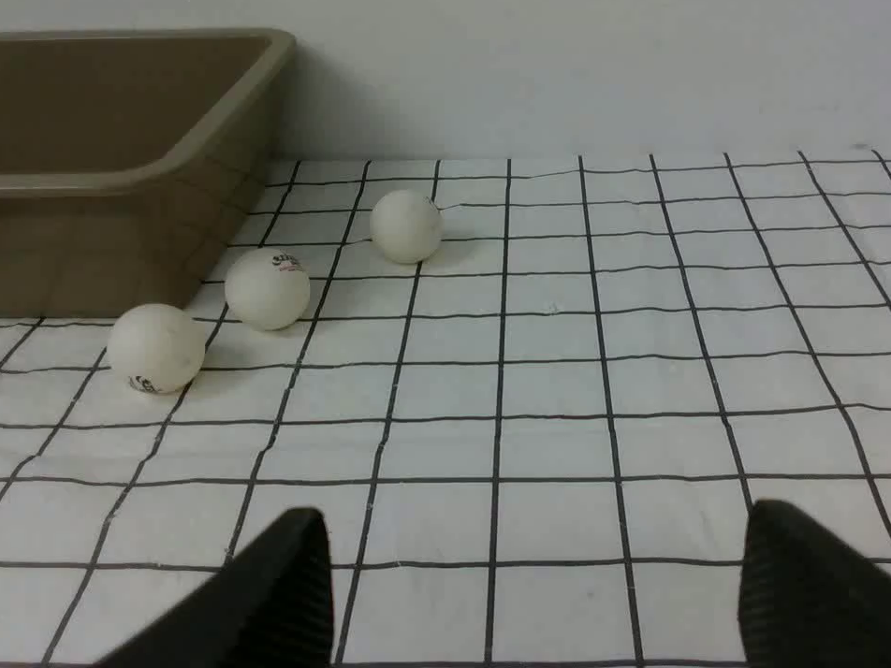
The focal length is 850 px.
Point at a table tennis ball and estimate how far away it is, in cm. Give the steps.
Position in the image: (403, 217)
Endpoints: (405, 190), (405, 263)
Size in the image = 263 - 190 = 73 px
Physical size ≈ 3.9 cm
Distance = focal length * physical size / size in the image = 850 * 3.9 / 73 = 45.4 cm
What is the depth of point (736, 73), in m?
0.539
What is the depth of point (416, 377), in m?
0.388
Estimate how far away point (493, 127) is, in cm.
57.1
